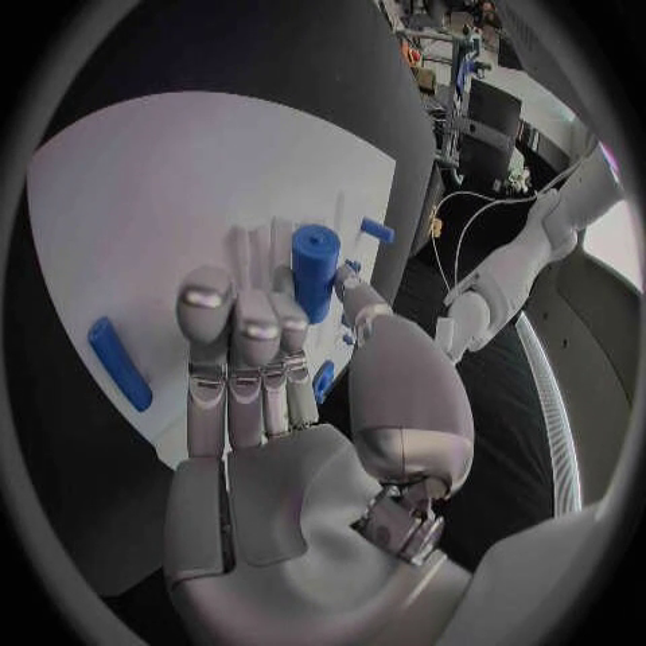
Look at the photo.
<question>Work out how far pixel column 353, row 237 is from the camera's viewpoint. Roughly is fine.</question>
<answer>Its depth is about 22 centimeters.</answer>
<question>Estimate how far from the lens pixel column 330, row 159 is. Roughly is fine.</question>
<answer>Depth: 13 centimeters.</answer>
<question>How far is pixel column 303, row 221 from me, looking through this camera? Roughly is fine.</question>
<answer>That's 14 centimeters.</answer>
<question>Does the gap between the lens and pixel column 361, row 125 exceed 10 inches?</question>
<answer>no</answer>
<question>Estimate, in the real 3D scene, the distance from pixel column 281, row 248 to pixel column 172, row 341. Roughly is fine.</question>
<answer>10 centimeters</answer>
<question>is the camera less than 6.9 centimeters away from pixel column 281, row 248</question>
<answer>no</answer>
